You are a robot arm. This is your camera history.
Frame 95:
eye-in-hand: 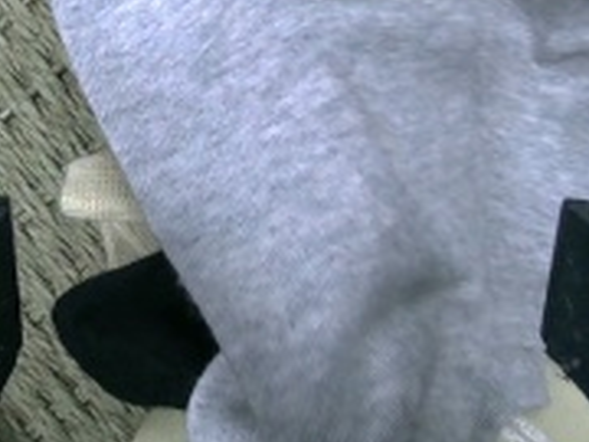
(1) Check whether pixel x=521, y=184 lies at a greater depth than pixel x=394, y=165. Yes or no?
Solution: Yes
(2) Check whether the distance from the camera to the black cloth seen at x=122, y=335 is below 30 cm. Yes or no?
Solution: Yes
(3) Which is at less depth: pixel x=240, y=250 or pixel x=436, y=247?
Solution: Pixel x=240, y=250
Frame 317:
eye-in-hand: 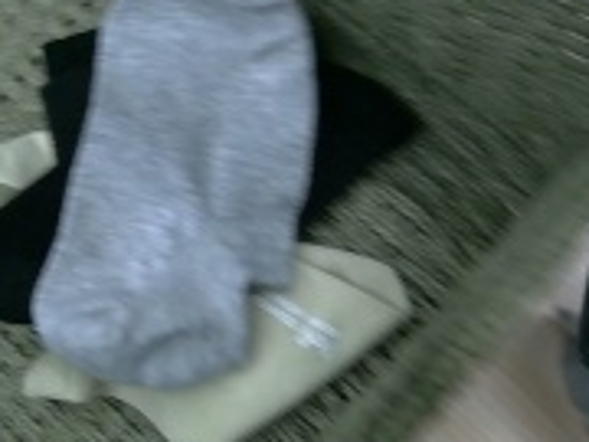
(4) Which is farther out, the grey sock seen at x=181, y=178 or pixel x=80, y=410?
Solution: Pixel x=80, y=410
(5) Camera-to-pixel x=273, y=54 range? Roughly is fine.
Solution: Approximately 24 cm
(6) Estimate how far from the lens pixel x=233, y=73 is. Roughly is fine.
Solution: Approximately 24 cm
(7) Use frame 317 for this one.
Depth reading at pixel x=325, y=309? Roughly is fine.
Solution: Approximately 24 cm
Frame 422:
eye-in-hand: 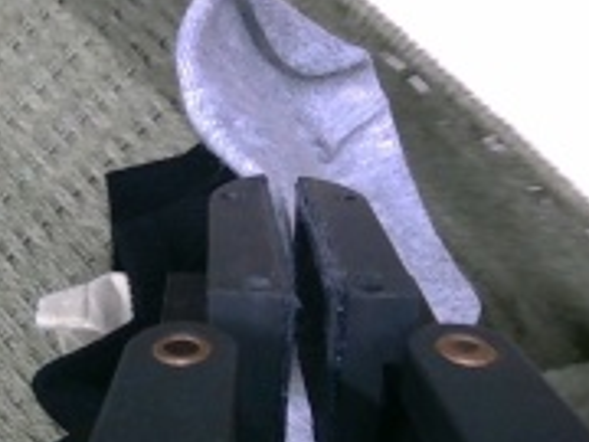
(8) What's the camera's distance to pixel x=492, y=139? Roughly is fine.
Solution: Approximately 21 cm
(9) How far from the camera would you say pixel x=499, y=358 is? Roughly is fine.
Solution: Approximately 7 cm
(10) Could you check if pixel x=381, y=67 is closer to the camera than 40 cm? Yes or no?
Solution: Yes
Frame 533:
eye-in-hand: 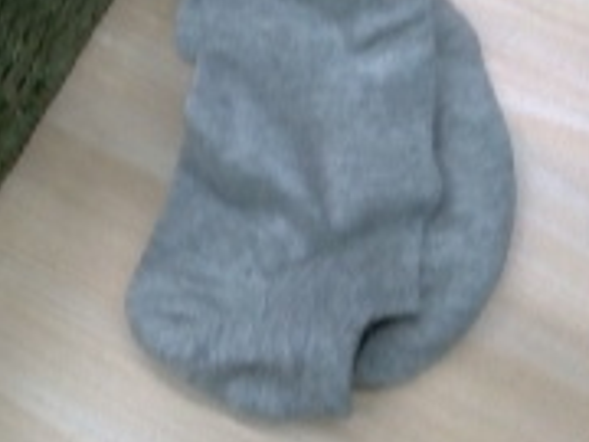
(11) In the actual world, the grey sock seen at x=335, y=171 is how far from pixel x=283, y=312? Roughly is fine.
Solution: Approximately 4 cm
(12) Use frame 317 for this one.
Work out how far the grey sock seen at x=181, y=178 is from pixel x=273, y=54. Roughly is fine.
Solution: Approximately 5 cm
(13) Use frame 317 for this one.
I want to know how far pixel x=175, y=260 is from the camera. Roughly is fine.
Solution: Approximately 22 cm
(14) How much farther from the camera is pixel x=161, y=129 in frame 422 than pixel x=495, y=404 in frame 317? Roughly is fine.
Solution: 7 cm
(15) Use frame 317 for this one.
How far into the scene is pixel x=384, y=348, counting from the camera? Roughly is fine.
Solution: Approximately 25 cm
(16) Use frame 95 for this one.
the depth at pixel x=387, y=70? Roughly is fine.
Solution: Approximately 14 cm
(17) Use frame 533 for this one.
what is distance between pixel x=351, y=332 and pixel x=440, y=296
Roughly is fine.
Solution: Approximately 3 cm
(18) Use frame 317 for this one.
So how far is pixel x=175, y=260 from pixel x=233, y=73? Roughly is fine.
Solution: Approximately 7 cm
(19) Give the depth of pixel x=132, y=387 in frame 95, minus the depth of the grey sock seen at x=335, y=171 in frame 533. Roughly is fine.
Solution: -6 cm
